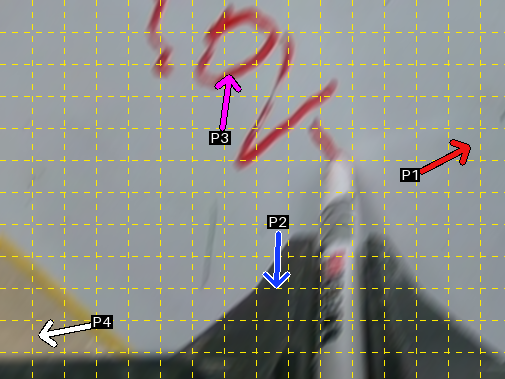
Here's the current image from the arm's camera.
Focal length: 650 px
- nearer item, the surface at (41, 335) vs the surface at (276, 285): surface at (276, 285)
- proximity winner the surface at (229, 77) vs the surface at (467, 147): surface at (467, 147)
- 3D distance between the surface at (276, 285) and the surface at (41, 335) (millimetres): 270
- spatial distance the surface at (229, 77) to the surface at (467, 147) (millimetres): 76
